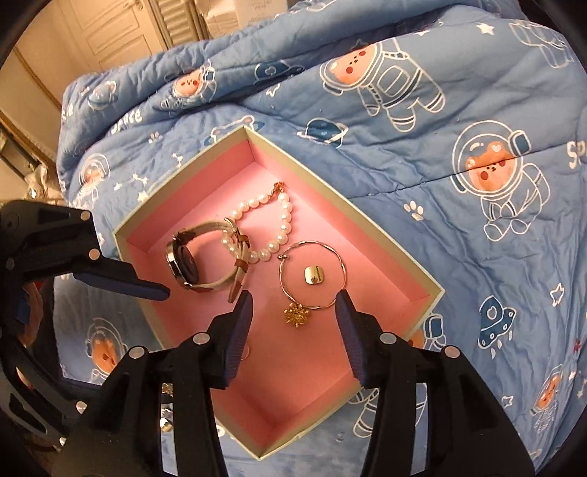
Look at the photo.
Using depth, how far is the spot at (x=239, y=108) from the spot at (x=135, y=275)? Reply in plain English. The direct distance between the spot at (x=239, y=108) and the spot at (x=135, y=275) works out to 23.5 cm.
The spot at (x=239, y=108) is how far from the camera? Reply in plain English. The distance from the camera to the spot at (x=239, y=108) is 24.7 cm.
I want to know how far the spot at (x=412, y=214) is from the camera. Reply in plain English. The spot at (x=412, y=214) lies at roughly 17.9 cm from the camera.
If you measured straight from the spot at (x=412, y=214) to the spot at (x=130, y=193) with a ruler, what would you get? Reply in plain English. The distance separating the spot at (x=412, y=214) and the spot at (x=130, y=193) is roughly 29.8 cm.
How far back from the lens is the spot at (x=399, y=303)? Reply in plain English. The scene depth at the spot at (x=399, y=303) is 15.4 cm.
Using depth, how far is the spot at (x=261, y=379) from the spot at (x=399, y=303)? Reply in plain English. Measured point to point, the spot at (x=261, y=379) and the spot at (x=399, y=303) are 11.9 cm apart.
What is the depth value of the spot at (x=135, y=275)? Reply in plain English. The scene depth at the spot at (x=135, y=275) is 10.2 cm.
